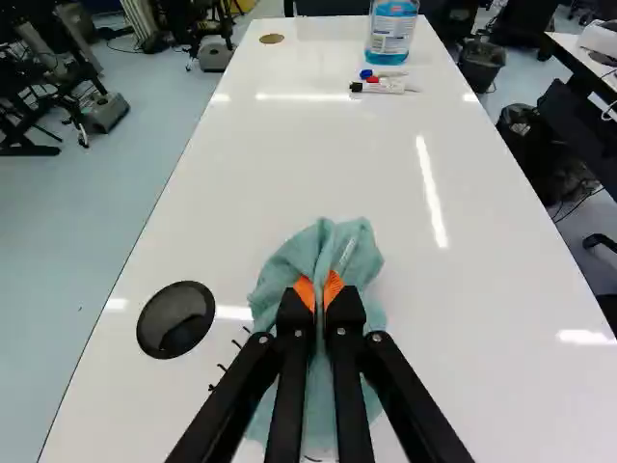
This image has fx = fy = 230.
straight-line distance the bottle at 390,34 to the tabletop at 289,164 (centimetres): 44
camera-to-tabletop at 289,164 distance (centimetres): 40
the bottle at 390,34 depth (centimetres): 53
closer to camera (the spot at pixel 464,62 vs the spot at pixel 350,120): spot at pixel 350,120
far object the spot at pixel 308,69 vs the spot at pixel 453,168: spot at pixel 308,69
